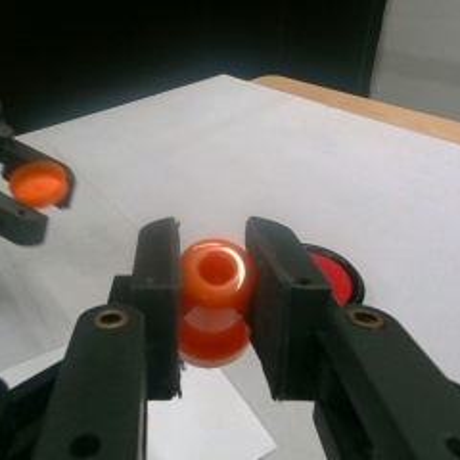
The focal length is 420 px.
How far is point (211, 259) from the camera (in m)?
0.095
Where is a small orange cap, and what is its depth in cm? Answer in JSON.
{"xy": [39, 184], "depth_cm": 19.6}
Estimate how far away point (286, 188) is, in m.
0.348
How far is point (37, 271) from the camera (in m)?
0.293
